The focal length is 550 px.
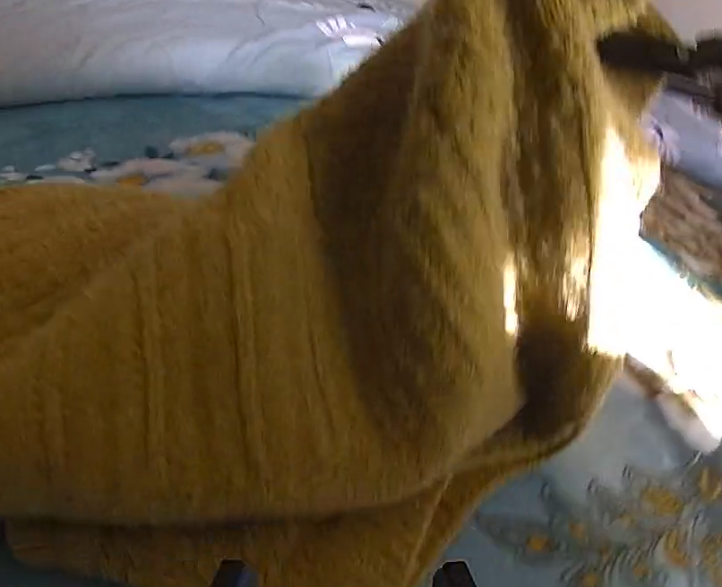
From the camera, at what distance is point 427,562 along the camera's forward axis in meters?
0.170

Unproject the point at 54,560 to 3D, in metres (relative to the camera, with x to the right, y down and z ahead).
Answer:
(-0.098, 0.079, 0.138)

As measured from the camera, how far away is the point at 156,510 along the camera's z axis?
130 mm

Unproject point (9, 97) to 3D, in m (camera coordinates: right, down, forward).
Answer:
(-0.302, -0.196, 0.400)

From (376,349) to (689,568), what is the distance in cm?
19.3

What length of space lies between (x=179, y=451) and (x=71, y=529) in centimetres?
5.5

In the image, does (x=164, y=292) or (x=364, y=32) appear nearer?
(x=164, y=292)

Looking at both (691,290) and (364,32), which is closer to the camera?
(691,290)

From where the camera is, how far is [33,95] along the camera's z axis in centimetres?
41.1

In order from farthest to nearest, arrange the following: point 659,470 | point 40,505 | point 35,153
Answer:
1. point 35,153
2. point 659,470
3. point 40,505

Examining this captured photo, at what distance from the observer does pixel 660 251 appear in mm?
493

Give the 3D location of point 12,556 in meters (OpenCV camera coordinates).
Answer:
(-0.114, 0.079, 0.137)

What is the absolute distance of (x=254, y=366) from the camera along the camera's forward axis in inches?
5.54

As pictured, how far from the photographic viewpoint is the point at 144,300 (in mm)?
144

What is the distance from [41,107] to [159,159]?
16.7 centimetres

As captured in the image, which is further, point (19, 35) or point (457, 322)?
point (19, 35)

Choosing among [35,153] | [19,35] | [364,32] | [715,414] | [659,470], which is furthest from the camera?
[364,32]

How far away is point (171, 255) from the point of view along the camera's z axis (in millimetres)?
151

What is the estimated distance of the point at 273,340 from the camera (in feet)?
0.473

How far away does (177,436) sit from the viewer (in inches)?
5.21

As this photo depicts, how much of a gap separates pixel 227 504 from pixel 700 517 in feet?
0.783

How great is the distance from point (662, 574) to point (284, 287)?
0.664ft

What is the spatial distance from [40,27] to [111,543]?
1.823ft
